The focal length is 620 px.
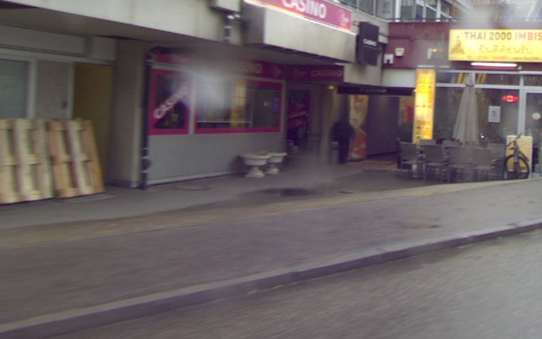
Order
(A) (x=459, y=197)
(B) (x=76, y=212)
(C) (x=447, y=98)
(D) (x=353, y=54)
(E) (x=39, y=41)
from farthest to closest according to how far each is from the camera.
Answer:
(C) (x=447, y=98) → (D) (x=353, y=54) → (E) (x=39, y=41) → (B) (x=76, y=212) → (A) (x=459, y=197)

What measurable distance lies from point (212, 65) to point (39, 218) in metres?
5.53

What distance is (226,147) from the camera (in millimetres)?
14035

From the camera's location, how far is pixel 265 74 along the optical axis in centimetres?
1518

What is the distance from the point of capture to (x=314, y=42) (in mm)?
12631

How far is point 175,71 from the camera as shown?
12.5m

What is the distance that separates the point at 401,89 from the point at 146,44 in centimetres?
780

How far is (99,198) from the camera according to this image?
10.8m

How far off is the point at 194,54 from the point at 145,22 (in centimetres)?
363

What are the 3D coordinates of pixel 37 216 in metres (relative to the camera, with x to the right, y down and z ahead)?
(-3.08, 0.57, 9.13)

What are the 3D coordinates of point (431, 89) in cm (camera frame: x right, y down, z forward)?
(432, -205, 1623)

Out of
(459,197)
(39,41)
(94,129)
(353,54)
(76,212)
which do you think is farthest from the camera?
(353,54)

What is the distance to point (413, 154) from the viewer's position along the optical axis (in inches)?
571

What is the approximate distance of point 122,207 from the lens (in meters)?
10.2

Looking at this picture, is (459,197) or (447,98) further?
(447,98)

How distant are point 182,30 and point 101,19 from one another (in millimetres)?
1474

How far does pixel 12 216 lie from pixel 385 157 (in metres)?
13.0

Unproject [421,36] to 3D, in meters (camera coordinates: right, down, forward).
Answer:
(4.06, -3.47, 16.31)

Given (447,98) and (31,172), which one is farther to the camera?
(447,98)

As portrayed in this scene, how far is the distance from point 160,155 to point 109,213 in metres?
2.88

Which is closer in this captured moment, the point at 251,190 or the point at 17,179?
the point at 17,179

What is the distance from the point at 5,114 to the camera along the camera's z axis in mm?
10219

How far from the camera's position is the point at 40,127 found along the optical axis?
10.4 meters
